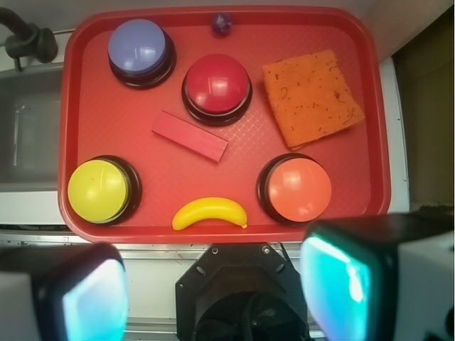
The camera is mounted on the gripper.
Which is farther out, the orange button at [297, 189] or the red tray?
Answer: red tray
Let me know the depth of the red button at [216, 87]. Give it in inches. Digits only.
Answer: 11
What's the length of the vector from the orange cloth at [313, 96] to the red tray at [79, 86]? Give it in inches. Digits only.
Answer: 12
